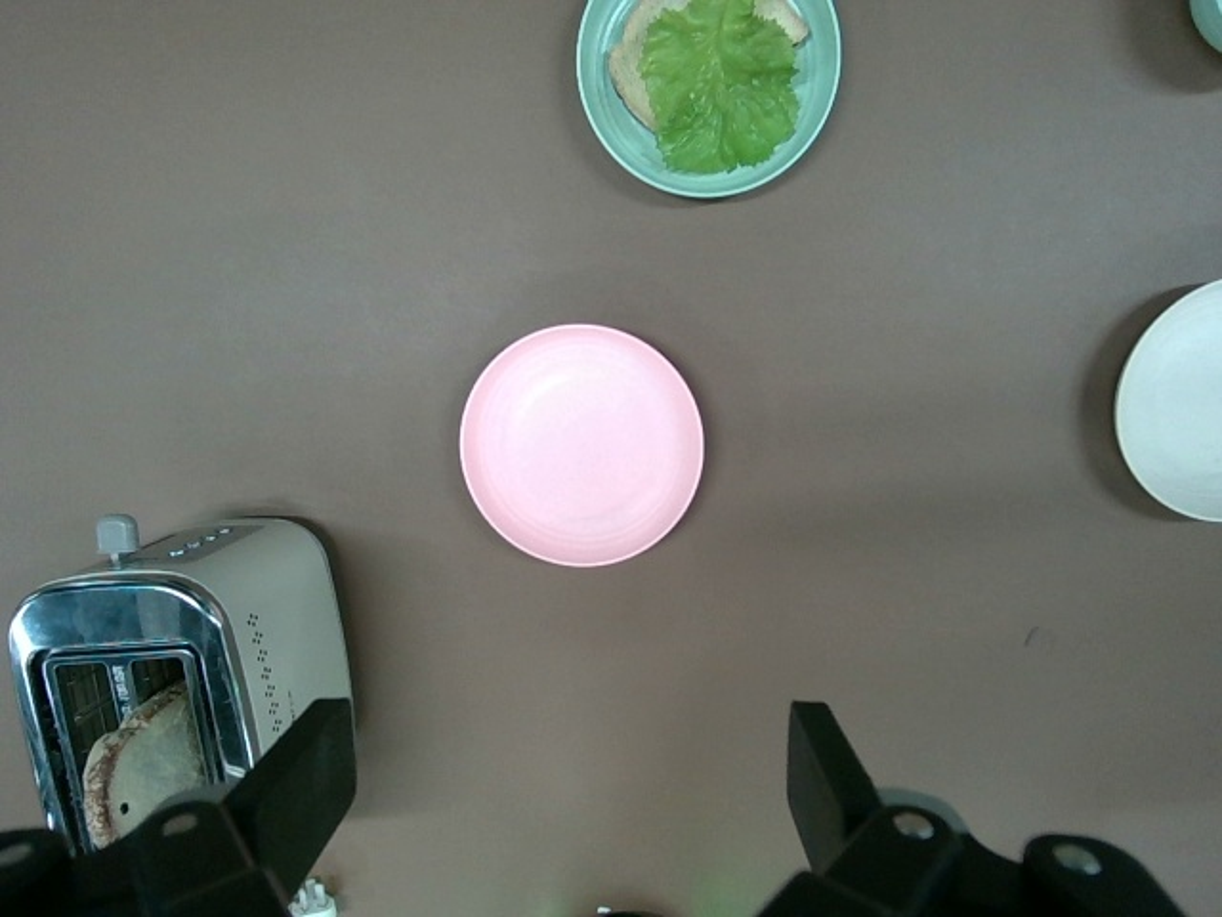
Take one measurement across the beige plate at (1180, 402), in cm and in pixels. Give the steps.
True span ≈ 15.7 cm
Edge pixels: (1167, 308), (1167, 507)
Span in pixels = 507 - 308 = 199 px
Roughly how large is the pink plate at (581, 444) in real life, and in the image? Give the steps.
True span ≈ 20.2 cm
Edge pixels: (459, 446), (703, 446)
Span in pixels = 703 - 459 = 244 px
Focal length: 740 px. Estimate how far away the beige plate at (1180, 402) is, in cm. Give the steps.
Distance from the camera = focal length × true span / span in pixels = 740 × 15.7 / 199 = 58.4 cm
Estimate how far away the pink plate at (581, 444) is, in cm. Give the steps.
Distance from the camera = focal length × true span / span in pixels = 740 × 20.2 / 244 = 61.3 cm
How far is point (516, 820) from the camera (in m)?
0.688
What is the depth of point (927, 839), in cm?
10.2
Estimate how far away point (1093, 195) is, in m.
0.582
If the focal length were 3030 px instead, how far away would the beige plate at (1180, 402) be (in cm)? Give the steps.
Distance from the camera = focal length × true span / span in pixels = 3030 × 15.7 / 199 = 239.1 cm
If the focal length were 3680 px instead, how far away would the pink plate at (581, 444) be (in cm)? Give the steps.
Distance from the camera = focal length × true span / span in pixels = 3680 × 20.2 / 244 = 304.7 cm
